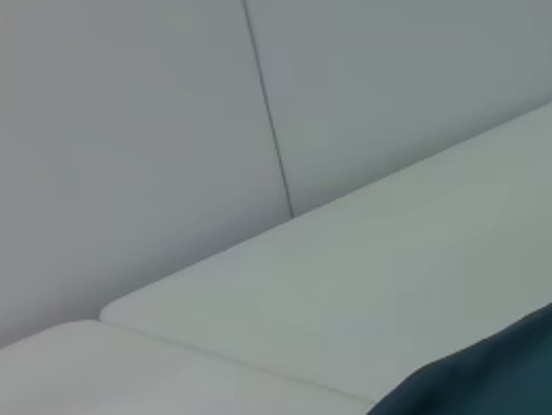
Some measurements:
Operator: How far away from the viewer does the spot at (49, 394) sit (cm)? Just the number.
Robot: 78.5
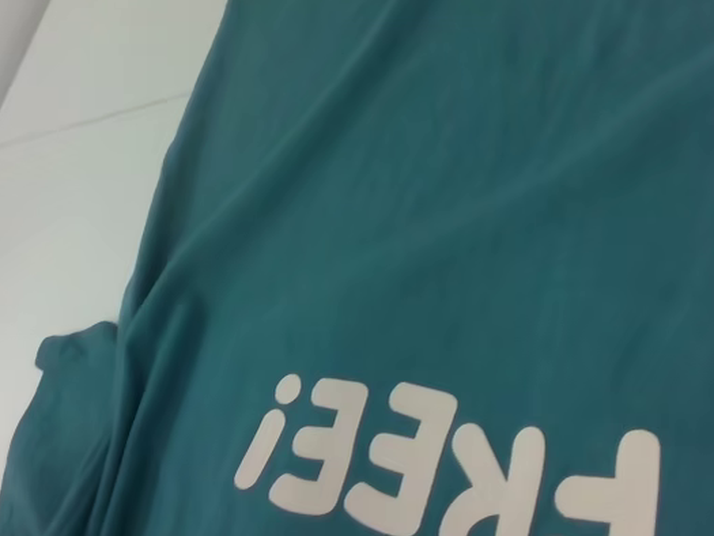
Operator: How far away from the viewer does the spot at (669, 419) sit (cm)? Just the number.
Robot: 23.8
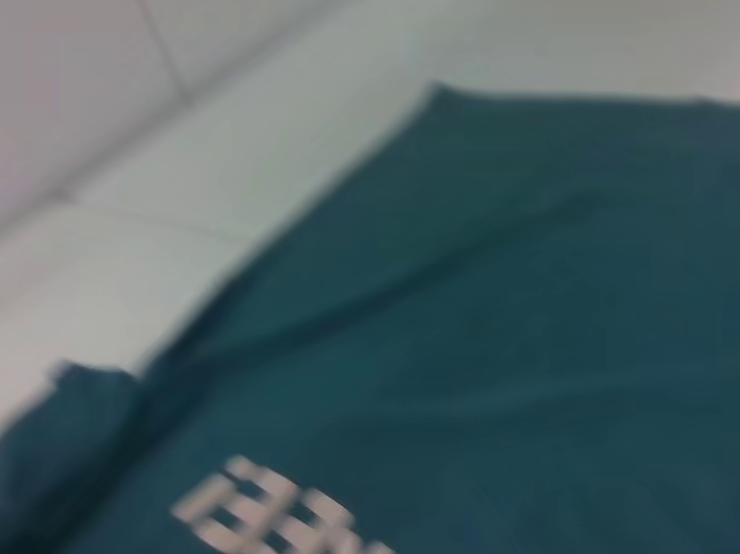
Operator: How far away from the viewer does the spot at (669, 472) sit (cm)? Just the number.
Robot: 40.4
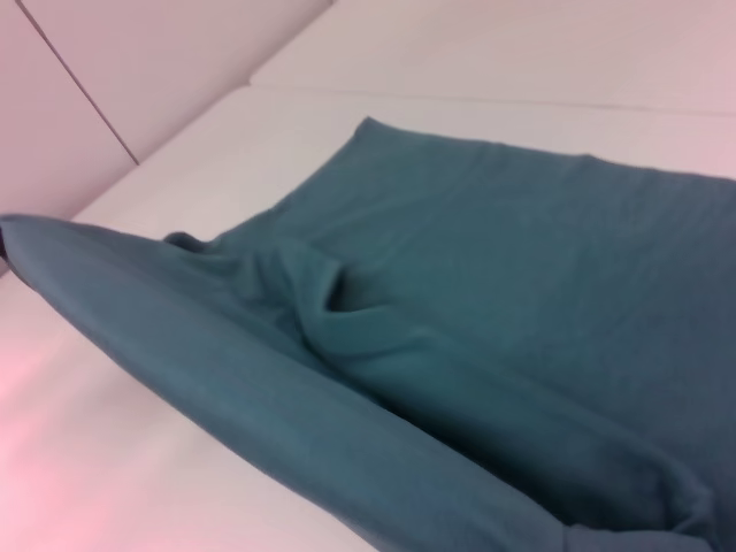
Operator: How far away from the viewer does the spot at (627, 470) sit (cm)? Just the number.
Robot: 34.5
